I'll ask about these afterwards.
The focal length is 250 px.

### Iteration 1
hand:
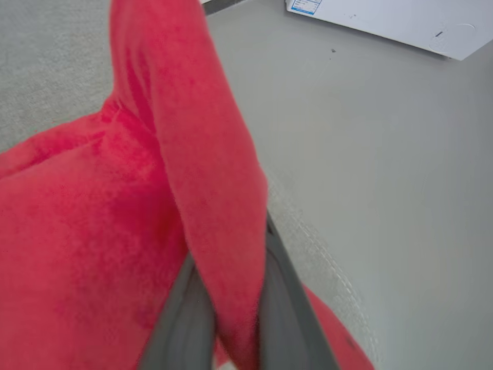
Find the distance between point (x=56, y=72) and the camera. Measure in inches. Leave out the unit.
5.9

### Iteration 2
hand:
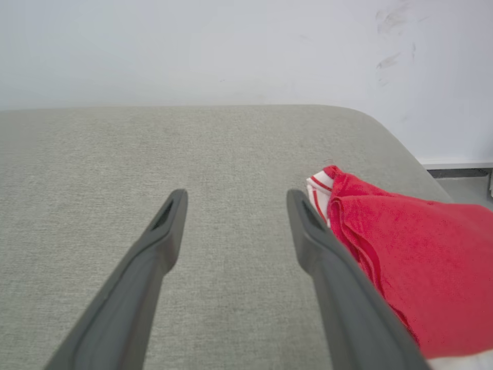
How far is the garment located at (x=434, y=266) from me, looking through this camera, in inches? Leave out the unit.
7.7
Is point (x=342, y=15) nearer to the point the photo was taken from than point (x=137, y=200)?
no
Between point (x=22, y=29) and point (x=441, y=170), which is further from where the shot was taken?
point (x=441, y=170)
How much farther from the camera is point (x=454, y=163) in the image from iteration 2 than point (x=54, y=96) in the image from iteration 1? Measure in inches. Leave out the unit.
25.6
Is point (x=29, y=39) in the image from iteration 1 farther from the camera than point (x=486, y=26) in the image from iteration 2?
no
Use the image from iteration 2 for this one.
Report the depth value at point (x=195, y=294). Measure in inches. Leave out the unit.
7.6
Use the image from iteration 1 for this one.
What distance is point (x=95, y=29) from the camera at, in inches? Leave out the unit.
6.9
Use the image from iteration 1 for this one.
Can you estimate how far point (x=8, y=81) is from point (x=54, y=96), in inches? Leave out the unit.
1.1
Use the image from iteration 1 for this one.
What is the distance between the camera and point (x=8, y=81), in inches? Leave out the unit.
5.4
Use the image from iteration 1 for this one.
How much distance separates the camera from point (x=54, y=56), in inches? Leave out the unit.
6.1
